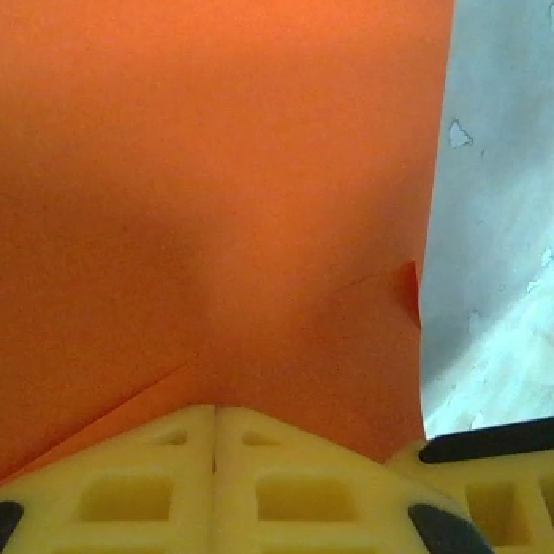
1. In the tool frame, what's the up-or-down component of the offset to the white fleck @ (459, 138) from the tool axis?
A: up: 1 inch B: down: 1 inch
A
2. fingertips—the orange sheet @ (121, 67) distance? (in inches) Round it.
2 inches
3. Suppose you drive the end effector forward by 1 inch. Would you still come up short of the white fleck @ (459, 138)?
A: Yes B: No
A
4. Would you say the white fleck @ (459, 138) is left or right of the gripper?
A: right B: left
A
